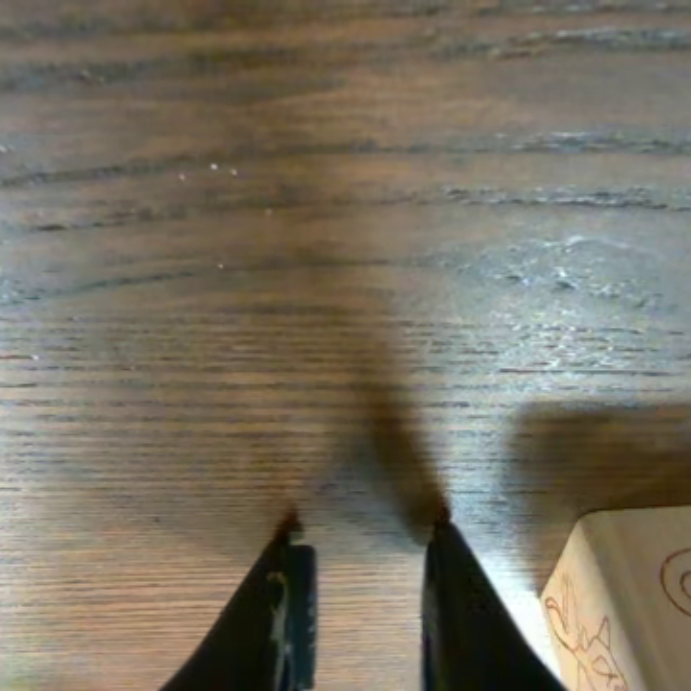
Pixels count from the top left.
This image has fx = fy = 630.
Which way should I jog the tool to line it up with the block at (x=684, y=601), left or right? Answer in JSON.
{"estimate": "right"}

